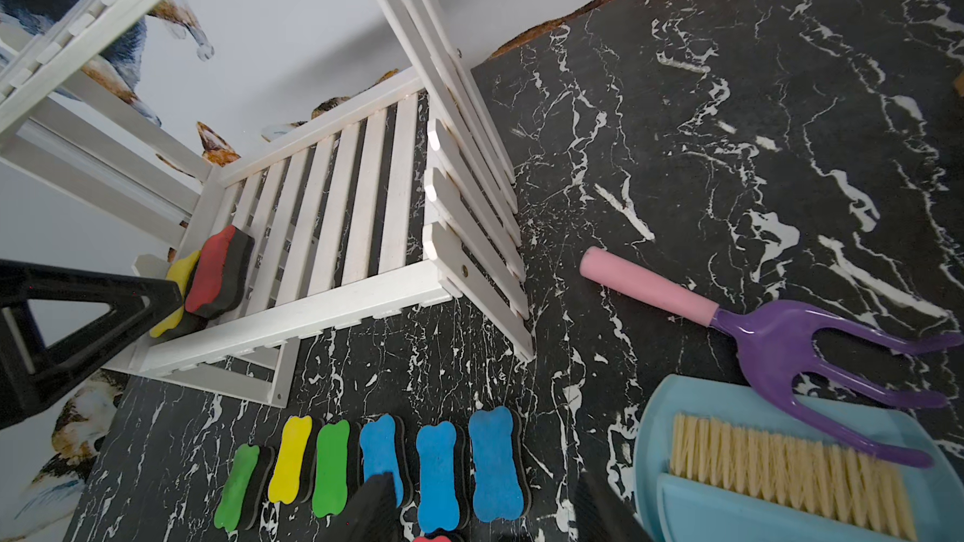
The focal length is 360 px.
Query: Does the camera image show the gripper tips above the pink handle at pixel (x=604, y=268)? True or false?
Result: False.
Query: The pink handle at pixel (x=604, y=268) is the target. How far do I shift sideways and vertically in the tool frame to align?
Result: The gripper should go 89 millimeters right and 31 millimeters down.
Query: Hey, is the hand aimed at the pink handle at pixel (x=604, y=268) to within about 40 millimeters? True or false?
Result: False
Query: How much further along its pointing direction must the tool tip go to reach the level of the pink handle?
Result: Estimated 206 millimeters.
